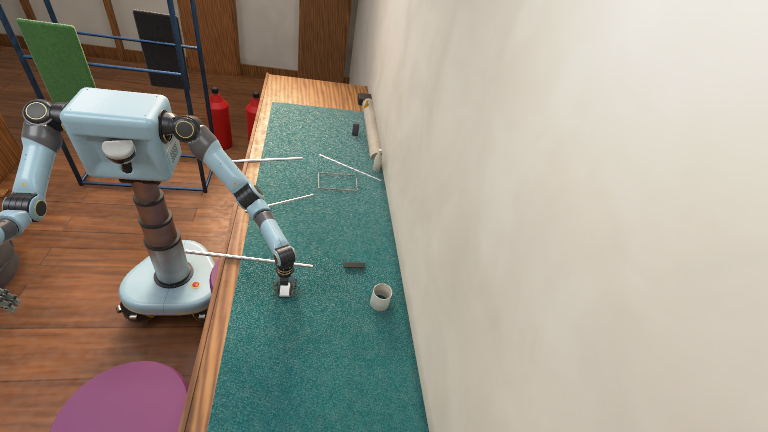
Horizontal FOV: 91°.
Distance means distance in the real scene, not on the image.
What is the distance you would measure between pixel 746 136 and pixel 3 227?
175.7cm

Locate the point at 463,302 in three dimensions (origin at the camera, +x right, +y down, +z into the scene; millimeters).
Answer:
(227, 247, 1081)

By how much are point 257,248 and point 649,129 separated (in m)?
1.56

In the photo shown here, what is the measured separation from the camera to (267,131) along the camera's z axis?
7.893 ft

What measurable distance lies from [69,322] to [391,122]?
2.09 meters

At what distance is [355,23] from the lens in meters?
4.30

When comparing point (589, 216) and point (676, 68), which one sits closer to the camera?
point (676, 68)

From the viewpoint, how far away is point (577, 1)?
0.68m

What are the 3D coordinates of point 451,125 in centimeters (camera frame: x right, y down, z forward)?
(22.1, -29.7, 124.1)

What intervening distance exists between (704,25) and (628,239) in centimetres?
27.8

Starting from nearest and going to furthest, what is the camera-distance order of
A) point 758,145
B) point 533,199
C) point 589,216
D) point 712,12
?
point 758,145 → point 712,12 → point 589,216 → point 533,199

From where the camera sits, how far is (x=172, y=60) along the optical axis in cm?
266.4

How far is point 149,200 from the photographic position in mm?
1686

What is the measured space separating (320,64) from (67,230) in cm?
298.7

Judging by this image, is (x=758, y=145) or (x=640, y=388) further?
(x=640, y=388)

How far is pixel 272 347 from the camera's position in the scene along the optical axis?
1.41 metres

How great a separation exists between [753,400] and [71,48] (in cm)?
296.9

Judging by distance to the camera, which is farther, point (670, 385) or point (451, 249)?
point (451, 249)

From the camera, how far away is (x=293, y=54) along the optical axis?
4459mm

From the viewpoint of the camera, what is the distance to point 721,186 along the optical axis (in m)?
0.42

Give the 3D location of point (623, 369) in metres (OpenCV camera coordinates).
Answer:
(0.342, 0.219, 0.540)

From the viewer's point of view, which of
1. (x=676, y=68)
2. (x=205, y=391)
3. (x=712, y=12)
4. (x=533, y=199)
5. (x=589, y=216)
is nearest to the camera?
(x=712, y=12)

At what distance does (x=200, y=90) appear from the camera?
158.80 inches
